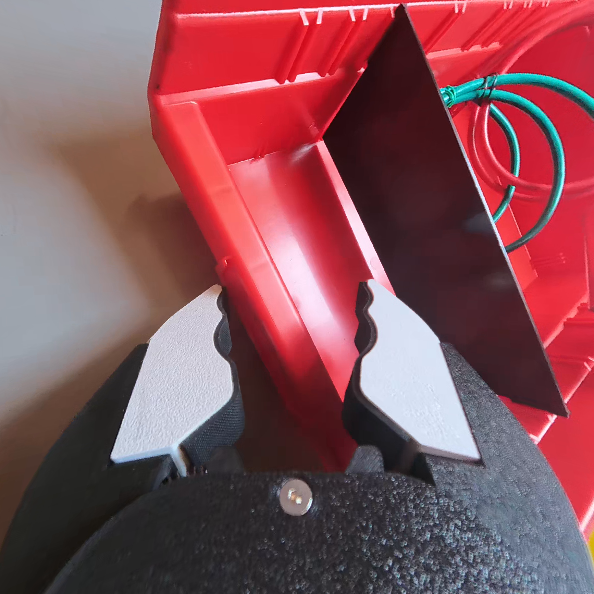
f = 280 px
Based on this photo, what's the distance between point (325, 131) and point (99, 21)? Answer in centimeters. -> 13.0 cm
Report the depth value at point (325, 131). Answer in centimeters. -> 17.4 cm
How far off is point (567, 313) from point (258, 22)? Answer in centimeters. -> 27.5 cm
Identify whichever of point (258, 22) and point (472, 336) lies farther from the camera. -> point (472, 336)
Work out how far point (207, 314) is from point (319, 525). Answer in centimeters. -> 7.6 cm
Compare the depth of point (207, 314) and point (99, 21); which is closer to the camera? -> point (207, 314)
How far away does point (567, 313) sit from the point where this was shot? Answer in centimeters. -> 21.5 cm
